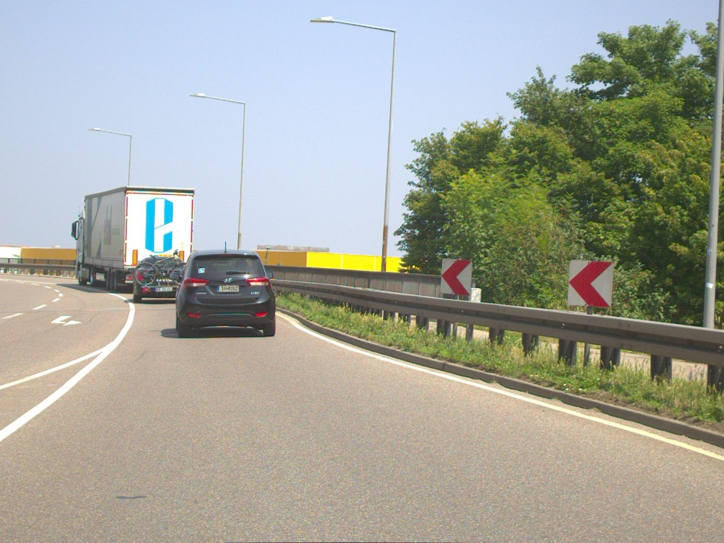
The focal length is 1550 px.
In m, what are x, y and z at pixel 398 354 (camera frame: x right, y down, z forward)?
(0.54, 1.22, 22.86)

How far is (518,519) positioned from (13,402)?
8.16 meters

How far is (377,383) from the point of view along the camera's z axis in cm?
1819

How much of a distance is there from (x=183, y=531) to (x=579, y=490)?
9.20ft

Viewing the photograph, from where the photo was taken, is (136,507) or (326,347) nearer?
(136,507)

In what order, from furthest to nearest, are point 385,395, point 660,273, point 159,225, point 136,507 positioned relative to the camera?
point 159,225, point 660,273, point 385,395, point 136,507

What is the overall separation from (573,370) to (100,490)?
8314 mm

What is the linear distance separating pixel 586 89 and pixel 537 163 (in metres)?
7.00

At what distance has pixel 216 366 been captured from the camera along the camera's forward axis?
20911mm

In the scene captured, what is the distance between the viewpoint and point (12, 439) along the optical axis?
1239 cm

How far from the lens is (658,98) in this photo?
4685cm

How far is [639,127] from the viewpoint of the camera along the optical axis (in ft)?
142

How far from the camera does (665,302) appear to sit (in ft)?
108

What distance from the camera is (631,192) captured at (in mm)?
41610

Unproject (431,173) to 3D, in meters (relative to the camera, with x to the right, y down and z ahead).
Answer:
(2.23, -3.10, 49.55)

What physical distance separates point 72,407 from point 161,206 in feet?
139

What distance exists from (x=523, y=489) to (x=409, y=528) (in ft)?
5.46

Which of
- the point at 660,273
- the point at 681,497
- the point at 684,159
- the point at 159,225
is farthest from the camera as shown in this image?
the point at 159,225

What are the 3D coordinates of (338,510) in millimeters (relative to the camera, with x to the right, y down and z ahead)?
(-141, 1401, 9144)

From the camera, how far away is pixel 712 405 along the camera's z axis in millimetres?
13127

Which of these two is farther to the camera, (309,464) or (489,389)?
(489,389)

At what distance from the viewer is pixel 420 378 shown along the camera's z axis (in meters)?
19.0

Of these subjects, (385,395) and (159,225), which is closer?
(385,395)
